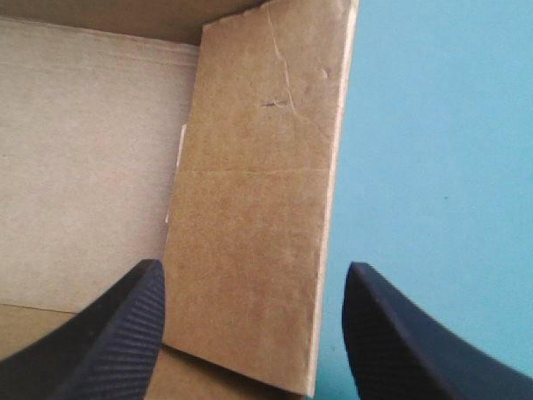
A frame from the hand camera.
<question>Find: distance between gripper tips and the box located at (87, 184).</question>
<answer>18.5 cm.</answer>
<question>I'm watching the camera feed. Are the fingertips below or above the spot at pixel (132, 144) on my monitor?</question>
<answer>Below.</answer>
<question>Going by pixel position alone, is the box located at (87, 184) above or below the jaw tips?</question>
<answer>Above.</answer>
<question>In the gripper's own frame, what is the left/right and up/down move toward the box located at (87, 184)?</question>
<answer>10.3 cm left / 2.7 cm down.</answer>
